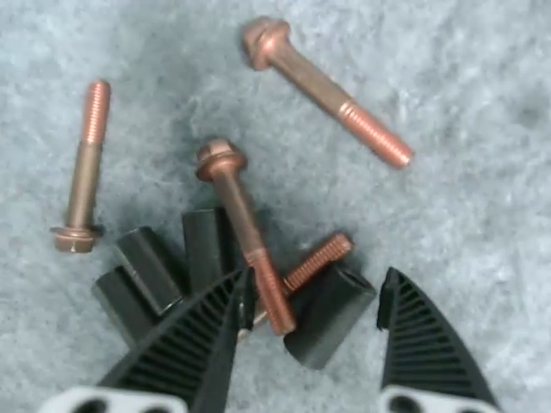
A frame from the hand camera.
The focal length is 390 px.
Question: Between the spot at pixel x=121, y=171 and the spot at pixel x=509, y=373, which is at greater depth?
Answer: Farther: the spot at pixel x=121, y=171

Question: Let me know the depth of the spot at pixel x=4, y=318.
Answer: Looks like 18.7 cm.

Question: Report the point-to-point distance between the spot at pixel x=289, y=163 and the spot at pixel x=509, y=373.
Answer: I'd say 10.3 cm.

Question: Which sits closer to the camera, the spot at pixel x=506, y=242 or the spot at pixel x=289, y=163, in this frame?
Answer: Closer: the spot at pixel x=506, y=242

